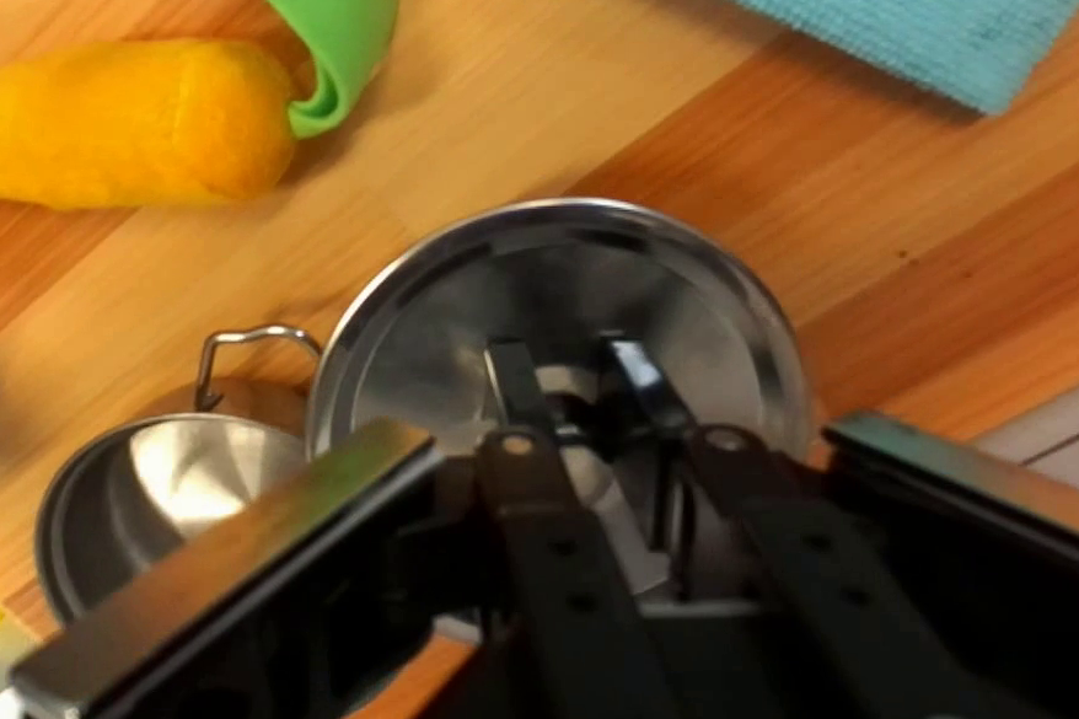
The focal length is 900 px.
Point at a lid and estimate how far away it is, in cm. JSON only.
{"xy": [561, 272], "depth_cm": 17.3}
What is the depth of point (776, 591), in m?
0.09
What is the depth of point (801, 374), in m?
0.17
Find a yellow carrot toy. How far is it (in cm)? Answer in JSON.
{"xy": [162, 121], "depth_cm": 17.2}
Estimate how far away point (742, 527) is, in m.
0.10
